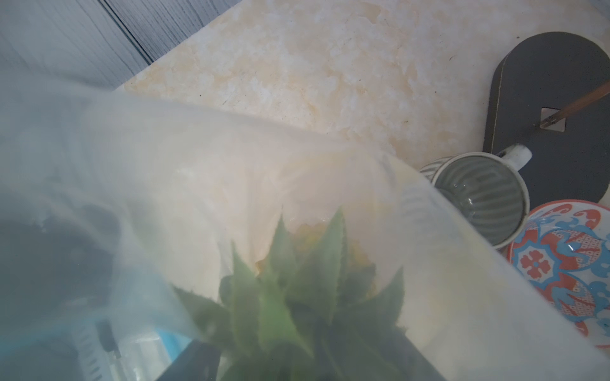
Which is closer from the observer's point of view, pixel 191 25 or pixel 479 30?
pixel 479 30

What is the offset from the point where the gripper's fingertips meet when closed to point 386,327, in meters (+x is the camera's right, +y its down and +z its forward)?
(0.093, 0.077, 0.138)

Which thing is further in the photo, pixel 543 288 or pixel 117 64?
pixel 117 64

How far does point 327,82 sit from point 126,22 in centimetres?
31.4

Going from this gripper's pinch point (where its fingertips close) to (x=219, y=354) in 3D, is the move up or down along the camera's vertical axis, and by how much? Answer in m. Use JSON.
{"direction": "down", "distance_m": 0.091}

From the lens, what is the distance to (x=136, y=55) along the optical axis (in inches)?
13.94

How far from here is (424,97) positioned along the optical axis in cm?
28.6

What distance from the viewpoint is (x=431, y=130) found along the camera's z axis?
279mm

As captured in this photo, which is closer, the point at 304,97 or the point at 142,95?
the point at 304,97

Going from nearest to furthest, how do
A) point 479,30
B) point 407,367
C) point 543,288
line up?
point 407,367
point 543,288
point 479,30

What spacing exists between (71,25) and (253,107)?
0.27 metres

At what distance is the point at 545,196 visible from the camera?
0.23 metres

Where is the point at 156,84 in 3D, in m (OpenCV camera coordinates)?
(-0.232, -0.176, 0.342)

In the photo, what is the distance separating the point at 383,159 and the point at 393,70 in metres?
0.12

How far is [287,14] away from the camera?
12.93 inches

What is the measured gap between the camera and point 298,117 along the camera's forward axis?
30.5 cm

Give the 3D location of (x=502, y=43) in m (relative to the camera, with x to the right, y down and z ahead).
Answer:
(0.267, -0.198, 0.283)

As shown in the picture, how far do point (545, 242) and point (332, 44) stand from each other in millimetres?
344

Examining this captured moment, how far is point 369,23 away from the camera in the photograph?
31.0cm

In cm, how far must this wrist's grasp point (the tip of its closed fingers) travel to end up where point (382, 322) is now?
19.4

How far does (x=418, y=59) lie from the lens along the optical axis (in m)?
0.29

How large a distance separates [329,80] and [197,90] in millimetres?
203

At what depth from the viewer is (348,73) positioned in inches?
11.97

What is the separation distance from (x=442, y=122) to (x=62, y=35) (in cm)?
53.5

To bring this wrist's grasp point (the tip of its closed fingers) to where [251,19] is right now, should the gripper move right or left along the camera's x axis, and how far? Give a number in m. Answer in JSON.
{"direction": "left", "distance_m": 0.079}

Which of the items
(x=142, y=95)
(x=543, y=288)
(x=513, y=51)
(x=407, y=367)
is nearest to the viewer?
(x=407, y=367)

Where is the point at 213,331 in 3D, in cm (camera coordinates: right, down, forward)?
(-9.6, 13.1, 23.3)
